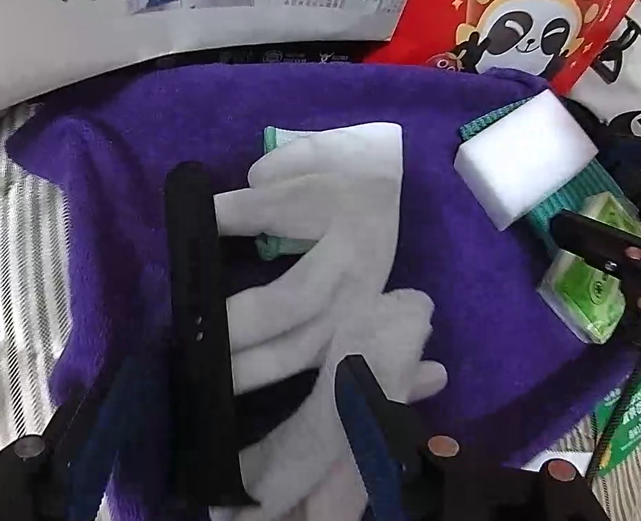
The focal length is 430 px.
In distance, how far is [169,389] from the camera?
0.132 m

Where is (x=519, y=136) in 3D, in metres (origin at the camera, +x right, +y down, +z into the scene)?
(0.118, -0.069, 0.221)

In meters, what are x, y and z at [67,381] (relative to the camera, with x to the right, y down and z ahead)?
(-0.076, 0.038, 0.110)

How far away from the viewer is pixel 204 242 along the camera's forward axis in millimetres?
157

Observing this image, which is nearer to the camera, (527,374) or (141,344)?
(141,344)

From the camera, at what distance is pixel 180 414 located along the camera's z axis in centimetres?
12.6

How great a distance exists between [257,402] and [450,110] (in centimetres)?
21.9

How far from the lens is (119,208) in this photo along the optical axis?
0.503ft

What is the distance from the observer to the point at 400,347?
15.4cm

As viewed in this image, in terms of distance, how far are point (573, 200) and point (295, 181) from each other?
194mm

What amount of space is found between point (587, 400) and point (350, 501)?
0.140 m

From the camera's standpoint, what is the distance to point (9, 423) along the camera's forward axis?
12.3cm

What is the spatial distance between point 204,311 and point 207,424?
0.040 metres

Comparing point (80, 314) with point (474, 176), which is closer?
point (80, 314)

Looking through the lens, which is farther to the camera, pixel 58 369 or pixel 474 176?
pixel 474 176

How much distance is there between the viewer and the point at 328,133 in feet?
0.613

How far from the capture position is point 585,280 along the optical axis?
8.28 inches
